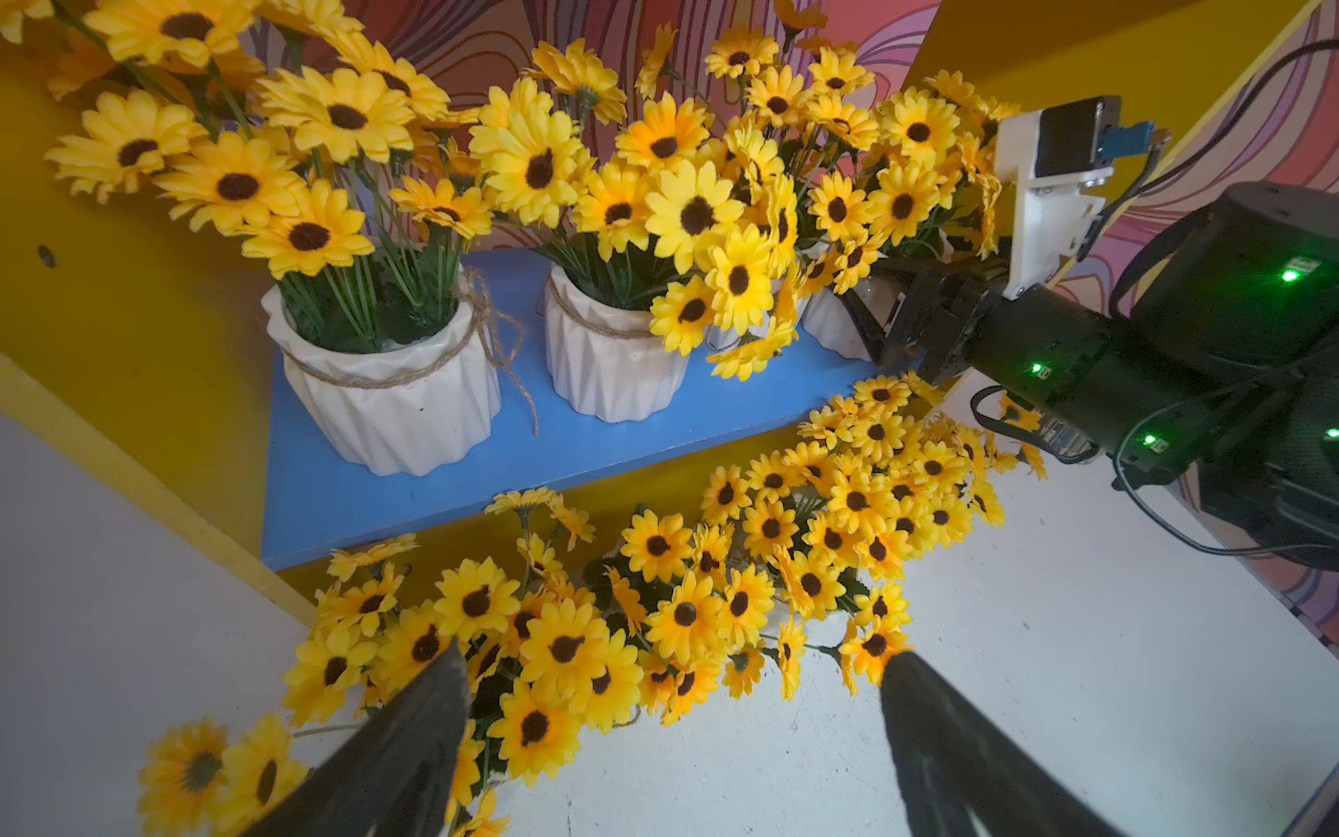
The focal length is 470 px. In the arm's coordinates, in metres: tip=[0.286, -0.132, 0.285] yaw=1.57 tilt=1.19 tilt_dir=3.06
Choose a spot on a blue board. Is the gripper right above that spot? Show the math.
Blue board: pixel (404, 499)
Going straight down, the gripper lands at: (588, 788)
Gap right in the image ~ -0.113 m
Gap up in the image ~ 0.101 m
Image right, in the arm's axes = (cos(yaw), sin(yaw)) = (cos(1.57), sin(1.57)) = (0.001, 1.000)
Image up, in the arm's axes = (-sin(yaw), cos(yaw)) = (-1.000, 0.001)
Move = gap right * image right + gap up * image up = -0.113 * (0.001, 1.000) + 0.101 * (-1.000, 0.001) = (-0.101, -0.113) m
Goal = tip + move = (0.286, -0.132) + (-0.101, -0.113) = (0.185, -0.245) m
Distance to move = sqrt((-0.101)**2 + (-0.113)**2) = 0.152 m
Lined up (within 0.02 m)? 0.152 >= 0.02, so no
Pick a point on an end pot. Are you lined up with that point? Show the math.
End pot: pixel (830, 331)
Going straight down, the gripper lands at: (588, 788)
Gap right in the image ~ 0.149 m
Gap up in the image ~ 0.258 m
Image right, in the arm's axes = (cos(yaw), sin(yaw)) = (cos(1.57), sin(1.57)) = (0.001, 1.000)
Image up, in the arm's axes = (-sin(yaw), cos(yaw)) = (-1.000, 0.001)
Move = gap right * image right + gap up * image up = 0.149 * (0.001, 1.000) + 0.258 * (-1.000, 0.001) = (-0.258, 0.149) m
Goal = tip + move = (0.286, -0.132) + (-0.258, 0.149) = (0.028, 0.017) m
Distance to move = sqrt((-0.258)**2 + 0.149**2) = 0.298 m
Lined up (within 0.02 m)? 0.298 >= 0.02, so no
